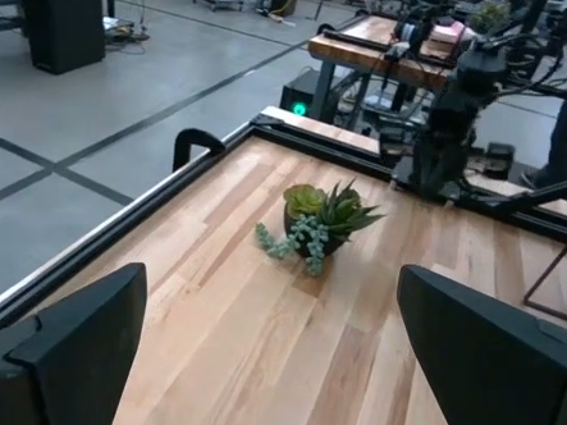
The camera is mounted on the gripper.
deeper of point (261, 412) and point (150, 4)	point (150, 4)
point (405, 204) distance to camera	80.0 cm
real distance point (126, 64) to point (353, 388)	398.8 cm
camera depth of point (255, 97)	365.1 cm
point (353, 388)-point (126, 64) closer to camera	point (353, 388)
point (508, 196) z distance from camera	80.7 cm
